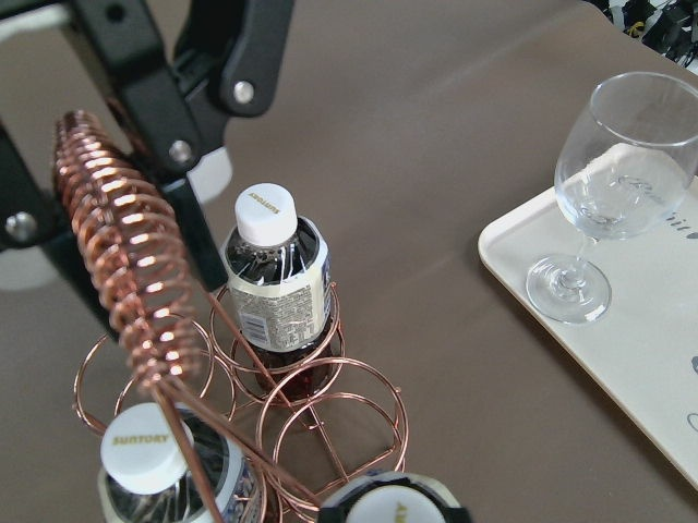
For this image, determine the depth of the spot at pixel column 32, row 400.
445 millimetres.
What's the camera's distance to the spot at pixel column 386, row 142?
572 millimetres.
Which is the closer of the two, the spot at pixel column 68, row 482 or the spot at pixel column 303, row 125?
The spot at pixel column 68, row 482.
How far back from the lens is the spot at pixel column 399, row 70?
641 millimetres.
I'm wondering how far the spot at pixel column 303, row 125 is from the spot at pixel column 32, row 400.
398 millimetres.
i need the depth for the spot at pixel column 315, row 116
611 millimetres.
